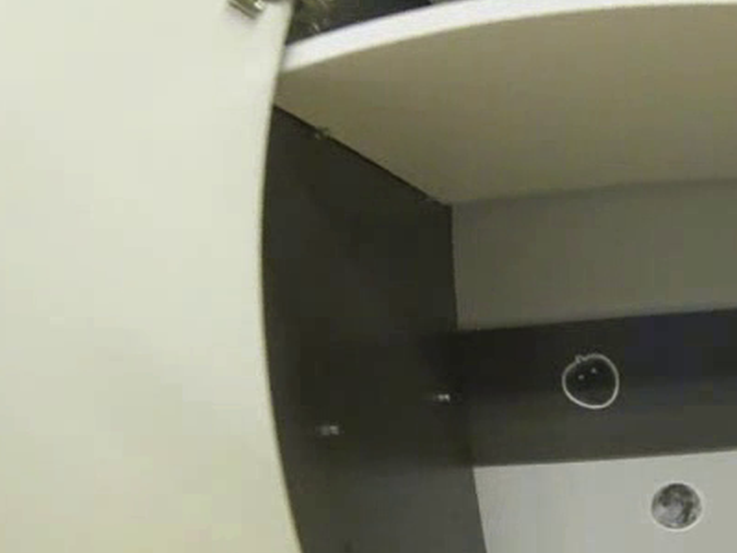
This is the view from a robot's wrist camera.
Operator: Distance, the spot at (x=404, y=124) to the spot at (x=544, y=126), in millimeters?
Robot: Best guess: 75 mm.
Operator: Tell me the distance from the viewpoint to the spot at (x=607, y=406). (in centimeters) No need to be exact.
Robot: Its depth is about 38 cm.
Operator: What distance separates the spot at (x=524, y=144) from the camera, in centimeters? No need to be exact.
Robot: Approximately 34 cm.
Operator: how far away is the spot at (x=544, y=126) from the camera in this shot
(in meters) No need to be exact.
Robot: Roughly 0.31 m.
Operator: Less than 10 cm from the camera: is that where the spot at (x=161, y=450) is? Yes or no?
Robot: no
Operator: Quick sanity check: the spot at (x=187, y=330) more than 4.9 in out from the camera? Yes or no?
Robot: yes
